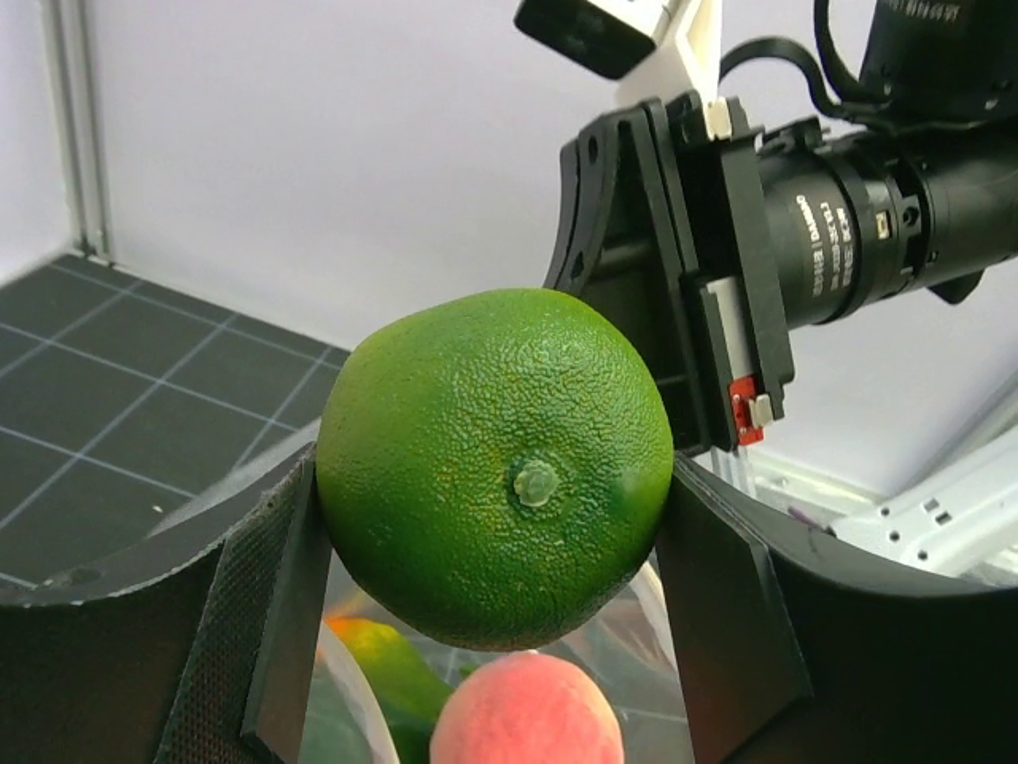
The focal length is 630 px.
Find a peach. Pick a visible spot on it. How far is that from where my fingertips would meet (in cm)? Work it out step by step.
Where the fingertips would meet: at (496, 462), depth ≈ 14.9 cm
Peach: at (528, 707), depth ≈ 22.2 cm
Ahead = object depth - fingertip depth = 22.2 - 14.9 = 7.3 cm
Right of the fingertips ≈ 1.0 cm
Down from the fingertips ≈ 9.7 cm
Total distance = √(ahead² + right² + down²) = √(7.3² + 1.0² + 9.7²) = 12.2 cm
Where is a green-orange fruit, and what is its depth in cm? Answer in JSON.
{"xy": [497, 436], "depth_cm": 10.5}
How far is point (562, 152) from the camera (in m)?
0.208
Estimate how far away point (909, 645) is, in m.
0.054
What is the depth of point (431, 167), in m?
0.619
